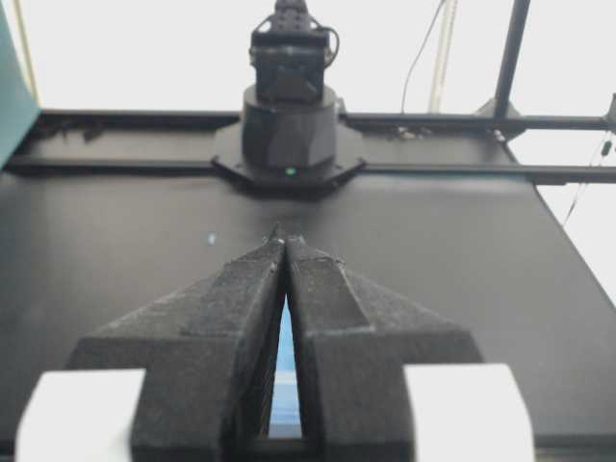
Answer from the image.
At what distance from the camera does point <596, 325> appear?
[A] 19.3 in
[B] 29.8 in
[A] 19.3 in
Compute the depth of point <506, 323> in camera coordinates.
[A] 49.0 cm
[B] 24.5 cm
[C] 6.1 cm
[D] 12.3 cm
[A] 49.0 cm
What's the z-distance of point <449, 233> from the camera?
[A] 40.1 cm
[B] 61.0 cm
[B] 61.0 cm
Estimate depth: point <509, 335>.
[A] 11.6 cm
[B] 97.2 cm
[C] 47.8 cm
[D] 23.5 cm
[C] 47.8 cm
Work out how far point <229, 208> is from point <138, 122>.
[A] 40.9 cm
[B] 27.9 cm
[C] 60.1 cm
[B] 27.9 cm
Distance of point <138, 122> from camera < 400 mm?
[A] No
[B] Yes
[A] No
